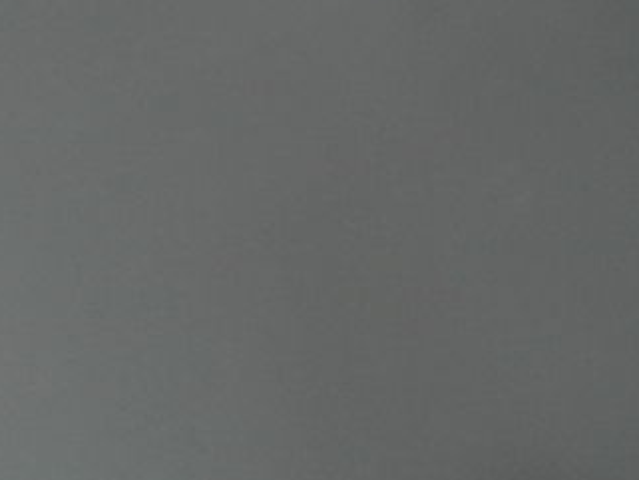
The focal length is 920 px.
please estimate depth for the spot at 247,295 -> ~36.8 centimetres.
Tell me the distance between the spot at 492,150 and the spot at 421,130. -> ~3.1 centimetres.
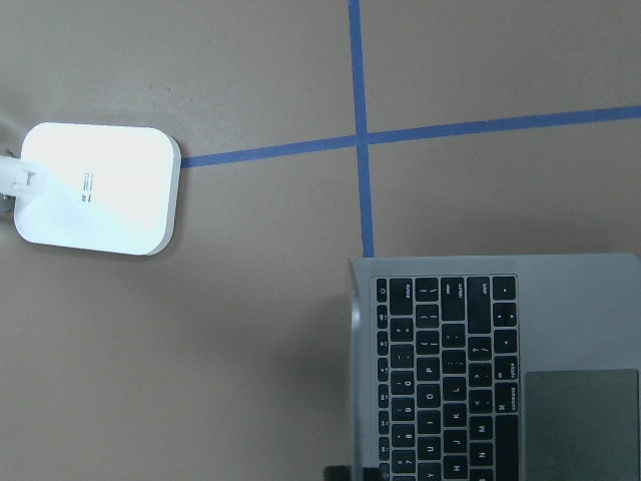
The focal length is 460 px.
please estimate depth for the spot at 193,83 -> ~43.8 centimetres.
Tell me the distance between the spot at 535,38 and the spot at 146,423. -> ~47.5 centimetres.
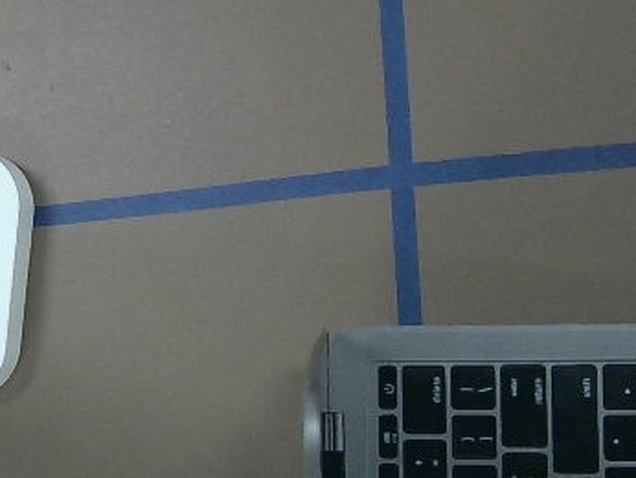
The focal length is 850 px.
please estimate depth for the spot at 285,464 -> ~37.0 centimetres.
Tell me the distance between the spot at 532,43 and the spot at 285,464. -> ~20.6 centimetres.
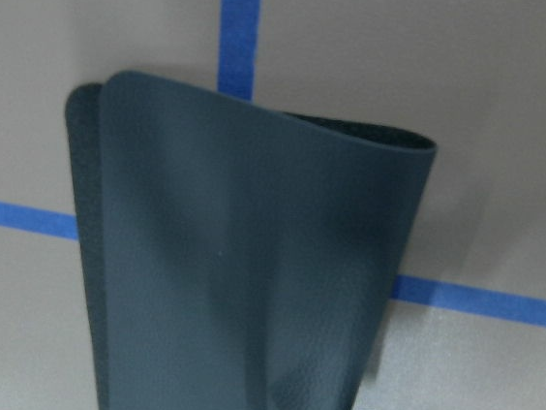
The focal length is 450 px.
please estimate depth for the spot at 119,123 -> ~12.8 centimetres.
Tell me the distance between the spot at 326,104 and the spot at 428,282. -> ~6.6 centimetres.
